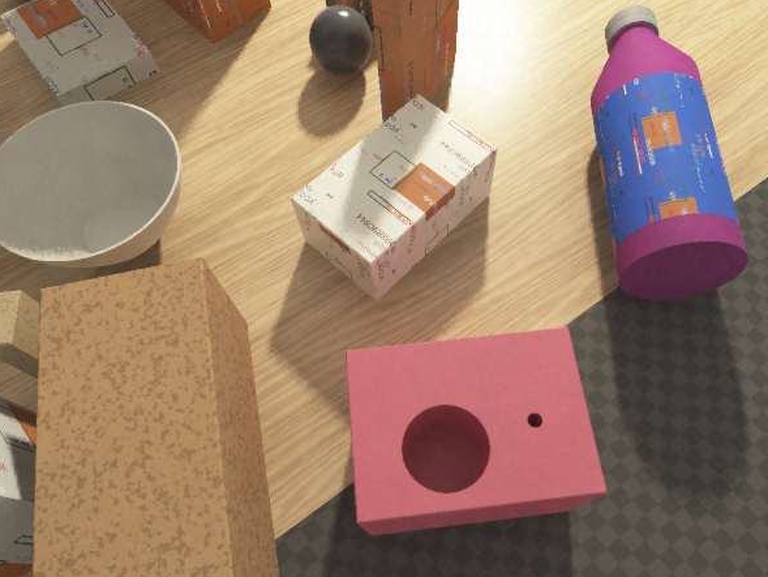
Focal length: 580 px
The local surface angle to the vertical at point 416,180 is 90°.
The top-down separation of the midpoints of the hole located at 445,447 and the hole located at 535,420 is 3.6 cm.
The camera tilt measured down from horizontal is 62°.
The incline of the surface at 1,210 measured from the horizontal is 67°.
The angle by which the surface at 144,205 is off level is 1°.
